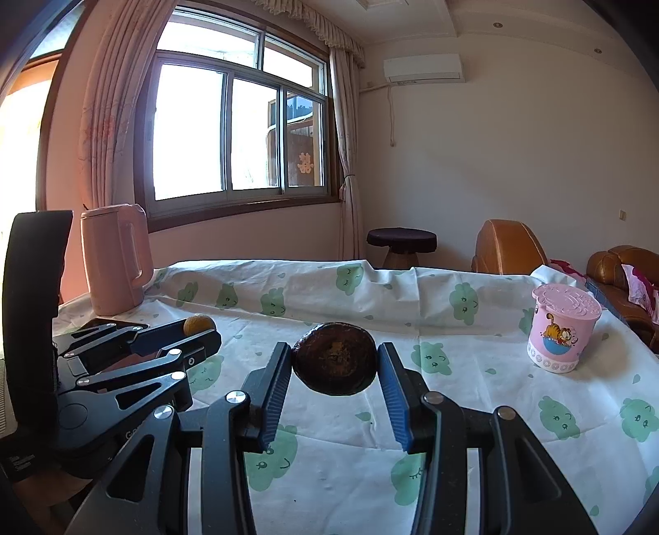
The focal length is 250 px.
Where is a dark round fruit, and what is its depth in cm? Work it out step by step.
Position in the image: (335, 359)
Opposite edges: (334, 322), (334, 395)
Apparent size = 395 - 322 = 73 px
True size ≈ 3.5 cm
Depth = focal length * true size / apparent size = 250 * 3.5 / 73 = 12.0 cm
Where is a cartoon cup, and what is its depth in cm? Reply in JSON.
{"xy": [545, 348], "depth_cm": 21.0}
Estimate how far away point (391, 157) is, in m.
2.234
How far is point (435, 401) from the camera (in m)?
0.070
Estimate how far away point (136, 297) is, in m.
0.410
